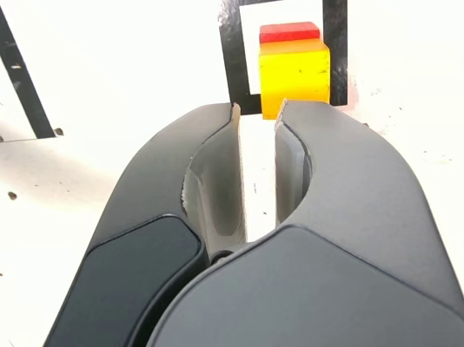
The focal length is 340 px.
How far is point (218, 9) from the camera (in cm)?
25.8
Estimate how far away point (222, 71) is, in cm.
27.9
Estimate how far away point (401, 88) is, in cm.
27.3
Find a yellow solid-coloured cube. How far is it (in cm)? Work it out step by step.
Pixel: (294, 67)
Edges: (261, 81), (329, 76)
Size in the image = √((329 - 261)² + (81 - 76)²) = 68 px
Physical size ≈ 3.9 cm
Depth = focal length × physical size / size in the image = 340 × 3.9 / 68 = 19.5 cm
